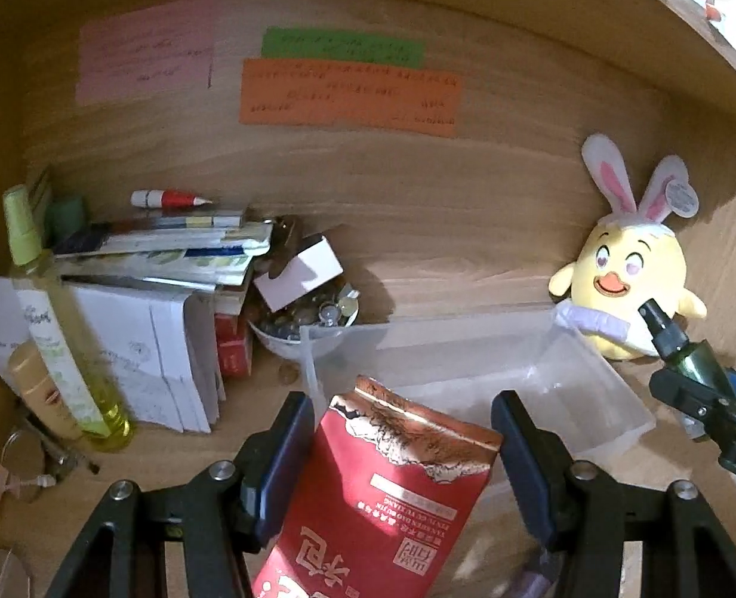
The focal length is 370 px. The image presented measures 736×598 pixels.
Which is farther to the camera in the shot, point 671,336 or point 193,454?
point 193,454

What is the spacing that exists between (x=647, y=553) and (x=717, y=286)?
0.45m

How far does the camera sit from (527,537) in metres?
0.21

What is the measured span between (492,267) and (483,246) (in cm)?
3.6

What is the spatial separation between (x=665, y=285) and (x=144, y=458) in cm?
54.4

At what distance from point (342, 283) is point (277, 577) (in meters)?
0.30

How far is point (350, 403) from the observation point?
4.28 inches

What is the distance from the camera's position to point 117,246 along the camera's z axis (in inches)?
9.25

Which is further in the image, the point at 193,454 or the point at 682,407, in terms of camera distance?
the point at 193,454

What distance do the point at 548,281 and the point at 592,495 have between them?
0.47m

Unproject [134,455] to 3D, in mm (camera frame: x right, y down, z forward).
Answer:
(-199, 128, 242)

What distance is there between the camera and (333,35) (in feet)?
0.86

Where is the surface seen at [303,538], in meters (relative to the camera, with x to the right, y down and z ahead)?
(-0.020, 0.068, 0.088)

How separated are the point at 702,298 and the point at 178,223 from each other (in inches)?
23.08

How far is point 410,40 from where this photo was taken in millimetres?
275

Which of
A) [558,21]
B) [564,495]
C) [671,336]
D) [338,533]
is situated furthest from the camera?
[558,21]

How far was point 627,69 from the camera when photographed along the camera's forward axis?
285 millimetres

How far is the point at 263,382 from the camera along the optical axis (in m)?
0.33

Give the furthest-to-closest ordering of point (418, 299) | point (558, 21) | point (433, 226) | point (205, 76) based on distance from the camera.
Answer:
1. point (418, 299)
2. point (433, 226)
3. point (205, 76)
4. point (558, 21)

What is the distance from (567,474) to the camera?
0.217ft

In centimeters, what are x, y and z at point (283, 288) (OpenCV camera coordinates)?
(-7.2, -0.9, 31.0)

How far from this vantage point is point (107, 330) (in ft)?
0.69

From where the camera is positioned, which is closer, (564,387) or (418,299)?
(564,387)
